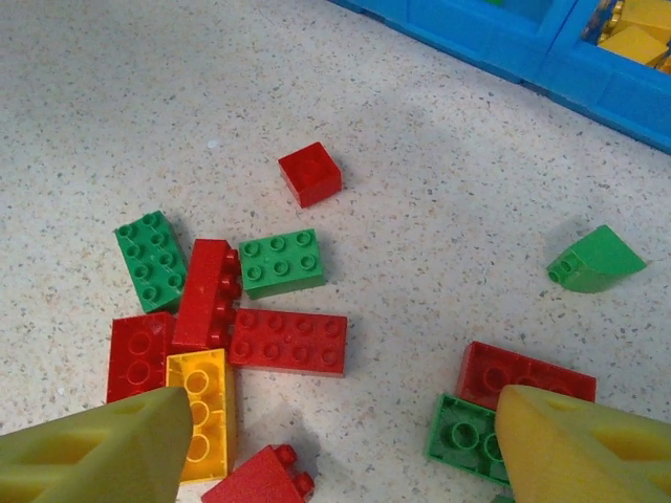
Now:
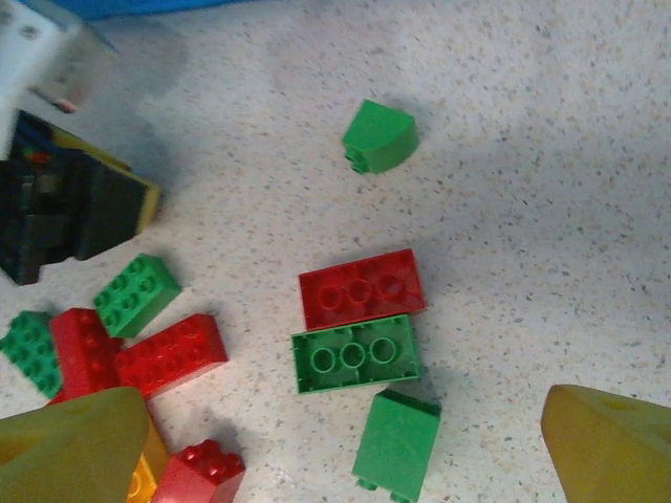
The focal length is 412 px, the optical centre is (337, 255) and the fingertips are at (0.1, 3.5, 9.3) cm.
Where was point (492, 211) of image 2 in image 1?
[664, 384]
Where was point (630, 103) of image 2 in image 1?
out of view
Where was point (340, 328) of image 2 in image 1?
[494, 414]
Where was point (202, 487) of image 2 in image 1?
[289, 497]
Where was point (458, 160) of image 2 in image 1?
[647, 321]
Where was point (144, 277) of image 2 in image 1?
[309, 253]
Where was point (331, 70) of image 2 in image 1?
[556, 178]
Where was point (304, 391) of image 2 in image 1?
[424, 453]
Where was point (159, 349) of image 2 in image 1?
[291, 330]
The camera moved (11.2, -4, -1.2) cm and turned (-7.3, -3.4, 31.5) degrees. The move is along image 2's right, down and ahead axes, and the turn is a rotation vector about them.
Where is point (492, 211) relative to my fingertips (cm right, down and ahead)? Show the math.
Match in image 1: (664, 384)
Lens distortion: small
With the camera's turn undone = (664, 384) rotated by (7.3, 3.4, -31.5) degrees = (710, 133)
Shift in x = 710 - 492 = 218 px
Pixels from centre = 710 - 337 = 373 px
Depth = (focal length · move right - pixels from centre · move ahead) / shift = (412 · 11.2 - 373 · (-1.2)) / 218 = (4614.4 - (-447.6)) / 218 = 5062 / 218 = 23.2 cm
Right of the camera = (x - centre x) · depth / focal length = (492 - 337) · 23.2 / 412 = 8.7 cm
Down from the camera = (y - centre y) · depth / focal length = (211 - 255) · 23.2 / 412 = -2.5 cm
From the fingertips = (right, down, depth) - fingertips = (8.7, -2.5, 23.2) - (0.1, 3.5, 9.3) = (8.6, -6.0, 13.9) cm
Would the fingertips close on that exact spot? no
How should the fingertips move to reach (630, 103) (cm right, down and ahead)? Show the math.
Match in image 1: out of view, so can't triangulate
Estimated depth ≈ 21.9 cm
Right of the camera ≈ 15.8 cm
Down from the camera ≈ -8.2 cm
From the fingertips = (right, down, depth) - fingertips = (15.8, -8.2, 21.9) - (0.1, 3.5, 9.3) = (15.7, -11.7, 12.6) cm
Would the fingertips close on that exact spot? no
